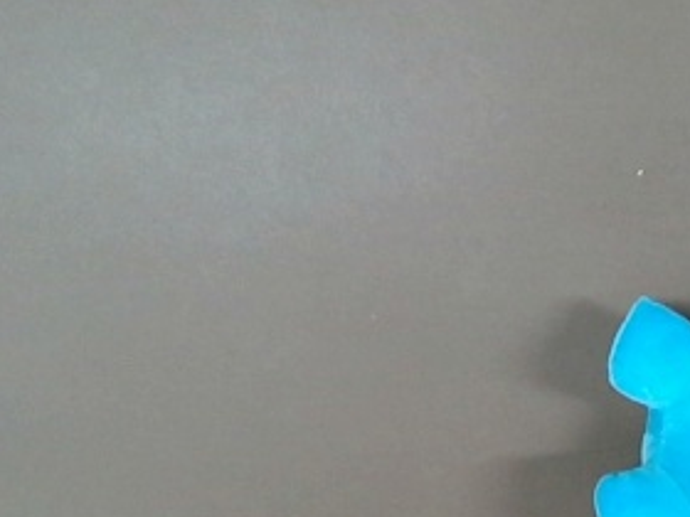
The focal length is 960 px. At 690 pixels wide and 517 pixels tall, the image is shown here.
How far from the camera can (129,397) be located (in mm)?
588

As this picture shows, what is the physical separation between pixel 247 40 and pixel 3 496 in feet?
1.016

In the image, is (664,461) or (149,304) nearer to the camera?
(664,461)

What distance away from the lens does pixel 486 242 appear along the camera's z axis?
53.7 cm

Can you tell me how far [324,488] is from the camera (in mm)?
568

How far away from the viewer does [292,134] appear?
0.556m

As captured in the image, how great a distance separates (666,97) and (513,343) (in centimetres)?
16.1

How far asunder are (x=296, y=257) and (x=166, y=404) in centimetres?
11.8

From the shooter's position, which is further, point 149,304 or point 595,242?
point 149,304

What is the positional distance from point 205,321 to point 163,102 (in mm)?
125

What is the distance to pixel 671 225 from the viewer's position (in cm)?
51.3

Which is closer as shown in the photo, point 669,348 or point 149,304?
point 669,348

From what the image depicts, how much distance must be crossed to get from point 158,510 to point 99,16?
11.29 inches

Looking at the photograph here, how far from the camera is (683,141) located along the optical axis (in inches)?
20.05

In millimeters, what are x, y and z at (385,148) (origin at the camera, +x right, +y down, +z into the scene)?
(25, -60, 546)

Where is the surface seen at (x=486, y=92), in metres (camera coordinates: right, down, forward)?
(0.079, -0.091, 0.531)

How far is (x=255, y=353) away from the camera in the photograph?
0.570 meters

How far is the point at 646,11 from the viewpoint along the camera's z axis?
1.673 feet

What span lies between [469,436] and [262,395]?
12.3 centimetres

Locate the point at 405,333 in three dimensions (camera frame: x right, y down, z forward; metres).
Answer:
(0.036, 0.044, 0.551)

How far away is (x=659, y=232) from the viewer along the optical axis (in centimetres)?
51.4
